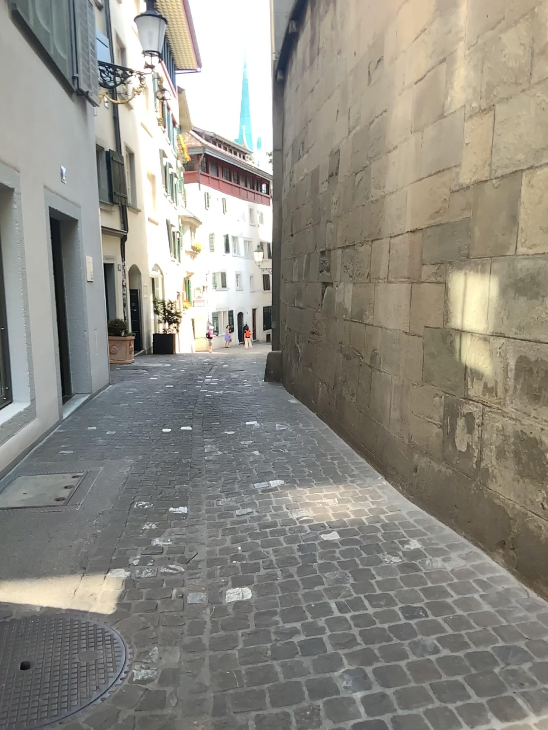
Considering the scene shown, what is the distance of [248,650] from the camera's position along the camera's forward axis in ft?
7.27

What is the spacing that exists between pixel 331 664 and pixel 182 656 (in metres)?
0.54

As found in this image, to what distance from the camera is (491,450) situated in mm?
2797

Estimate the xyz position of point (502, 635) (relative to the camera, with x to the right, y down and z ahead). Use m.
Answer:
(0.83, 1.00, 2.21)

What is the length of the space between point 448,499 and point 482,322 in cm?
97

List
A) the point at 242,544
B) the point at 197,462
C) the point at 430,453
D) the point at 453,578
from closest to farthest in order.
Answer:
1. the point at 453,578
2. the point at 242,544
3. the point at 430,453
4. the point at 197,462

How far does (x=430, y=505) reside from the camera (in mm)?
3350

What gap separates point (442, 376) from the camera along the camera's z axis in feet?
10.5

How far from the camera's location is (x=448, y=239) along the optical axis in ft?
10.3

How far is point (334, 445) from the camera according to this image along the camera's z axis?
489 centimetres

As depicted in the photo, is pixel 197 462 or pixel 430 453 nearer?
pixel 430 453

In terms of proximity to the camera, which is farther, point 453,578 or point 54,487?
point 54,487

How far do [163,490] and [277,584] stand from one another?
1.48 m

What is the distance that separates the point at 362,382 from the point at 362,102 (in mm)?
2122

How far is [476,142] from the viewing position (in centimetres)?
284

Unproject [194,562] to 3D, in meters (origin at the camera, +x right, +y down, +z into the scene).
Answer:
(-0.39, 0.96, 2.93)

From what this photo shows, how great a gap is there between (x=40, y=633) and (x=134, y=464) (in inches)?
86.3

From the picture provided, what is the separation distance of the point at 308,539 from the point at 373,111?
9.77 ft

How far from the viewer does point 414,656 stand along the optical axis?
6.96 feet

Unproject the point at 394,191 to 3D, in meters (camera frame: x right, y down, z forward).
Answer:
(0.75, -1.09, 3.84)

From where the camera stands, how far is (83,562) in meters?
2.93

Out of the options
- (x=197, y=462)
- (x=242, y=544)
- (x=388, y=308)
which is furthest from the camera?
(x=197, y=462)
